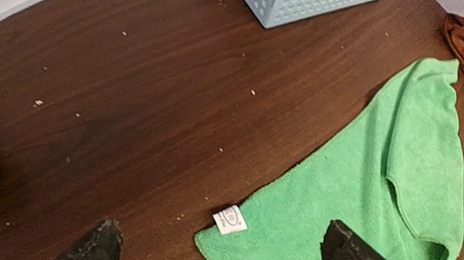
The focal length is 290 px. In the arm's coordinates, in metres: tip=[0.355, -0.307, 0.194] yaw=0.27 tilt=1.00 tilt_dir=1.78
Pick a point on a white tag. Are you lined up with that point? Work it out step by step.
White tag: pixel (230, 222)
Where the gripper would land if it went straight down: (199, 250)
Error right in the picture ≈ 0.027 m
Error up in the picture ≈ 0.027 m
Picture right, in the arm's axes = (cos(yaw), sin(yaw)) = (cos(0.27), sin(0.27)) = (0.964, 0.267)
Picture up, in the arm's axes = (-sin(yaw), cos(yaw)) = (-0.267, 0.964)
Move = error right × picture right + error up × picture up = 0.027 × (0.964, 0.267) + 0.027 × (-0.267, 0.964) = (0.019, 0.033) m
New position = tip + move = (0.355, -0.307) + (0.019, 0.033) = (0.374, -0.274) m
Length of the move = √(0.019² + 0.033²) = 0.038 m
Lined up (within 0.02 m)? 0.038 ≥ 0.02, so no
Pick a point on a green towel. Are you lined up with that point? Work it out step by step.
Green towel: pixel (387, 176)
Where the gripper would land if it went straight down: (199, 250)
Error right in the picture ≈ 0.208 m
Error up in the picture ≈ 0.067 m
Picture right, in the arm's axes = (cos(yaw), sin(yaw)) = (cos(0.27), sin(0.27)) = (0.964, 0.267)
Picture up, in the arm's axes = (-sin(yaw), cos(yaw)) = (-0.267, 0.964)
Move = error right × picture right + error up × picture up = 0.208 × (0.964, 0.267) + 0.067 × (-0.267, 0.964) = (0.183, 0.120) m
New position = tip + move = (0.355, -0.307) + (0.183, 0.120) = (0.538, -0.187) m
Length of the move = √(0.183² + 0.120²) = 0.219 m
Lined up (within 0.02 m)? 0.219 ≥ 0.02, so no
